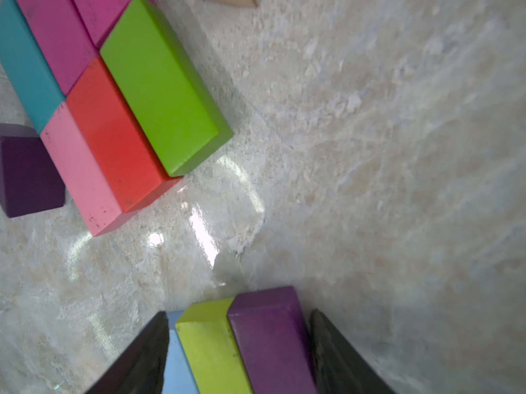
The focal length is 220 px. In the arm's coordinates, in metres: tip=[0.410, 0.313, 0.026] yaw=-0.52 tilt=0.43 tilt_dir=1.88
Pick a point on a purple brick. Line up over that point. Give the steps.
Purple brick: at (268, 340)
Going straight down, the gripper lands at: (244, 322)
Error right in the picture: about 0.011 m
Error up in the picture: about -0.004 m
Picture right, in the arm's axes = (cos(yaw), sin(yaw)) = (cos(-0.52), sin(-0.52)) = (0.868, -0.497)
Picture up, in the arm's axes = (-sin(yaw), cos(yaw)) = (0.497, 0.868)
Move = error right * picture right + error up * picture up = 0.011 * (0.868, -0.497) + (-0.004) * (0.497, 0.868) = (0.008, -0.009) m
Target = tip + move = (0.410, 0.313) + (0.008, -0.009) = (0.418, 0.304) m
Distance to move = sqrt(0.008^2 + (-0.009)^2) = 0.012 m
Lined up already (within 0.02 m)? 0.012 < 0.02, so yes
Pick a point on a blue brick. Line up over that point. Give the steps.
Blue brick: at (178, 372)
Going straight down, the gripper lands at: (244, 322)
Error right in the picture: about -0.033 m
Error up in the picture: about -0.034 m
Picture right, in the arm's axes = (cos(yaw), sin(yaw)) = (cos(-0.52), sin(-0.52)) = (0.868, -0.497)
Picture up, in the arm's axes = (-sin(yaw), cos(yaw)) = (0.497, 0.868)
Move = error right * picture right + error up * picture up = -0.033 * (0.868, -0.497) + (-0.034) * (0.497, 0.868) = (-0.046, -0.013) m
Target = tip + move = (0.410, 0.313) + (-0.046, -0.013) = (0.364, 0.300) m
Distance to move = sqrt((-0.046)^2 + (-0.013)^2) = 0.048 m
Lined up already (within 0.02 m)? 0.048 >= 0.02, so no
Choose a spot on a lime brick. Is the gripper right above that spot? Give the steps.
Lime brick: at (210, 347)
Going straight down, the gripper lands at: (244, 322)
Error right in the picture: about -0.014 m
Error up in the picture: about -0.014 m
Picture right, in the arm's axes = (cos(yaw), sin(yaw)) = (cos(-0.52), sin(-0.52)) = (0.868, -0.497)
Picture up, in the arm's axes = (-sin(yaw), cos(yaw)) = (0.497, 0.868)
Move = error right * picture right + error up * picture up = -0.014 * (0.868, -0.497) + (-0.014) * (0.497, 0.868) = (-0.019, -0.005) m
Target = tip + move = (0.410, 0.313) + (-0.019, -0.005) = (0.391, 0.308) m
Distance to move = sqrt((-0.019)^2 + (-0.005)^2) = 0.01965 m
Lined up (within 0.02 m)? 0.01965 < 0.02, so yes
